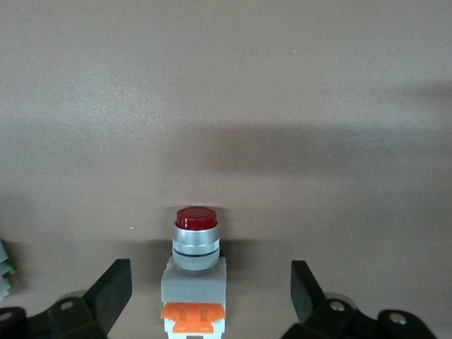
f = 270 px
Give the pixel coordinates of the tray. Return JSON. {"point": null}
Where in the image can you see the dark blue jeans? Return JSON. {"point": null}
